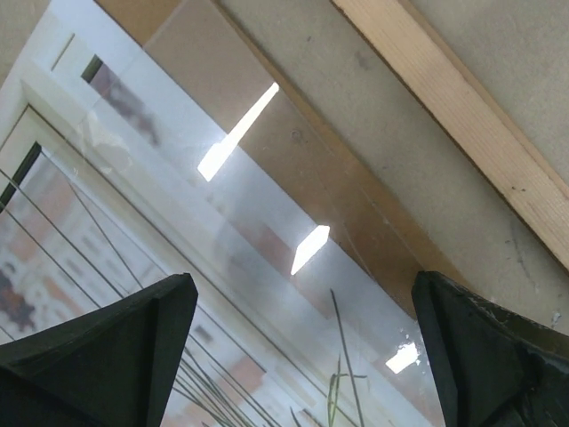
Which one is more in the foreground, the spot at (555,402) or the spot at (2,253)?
spot at (555,402)

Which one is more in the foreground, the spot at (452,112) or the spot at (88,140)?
spot at (452,112)

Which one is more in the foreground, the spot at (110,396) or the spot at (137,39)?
spot at (110,396)

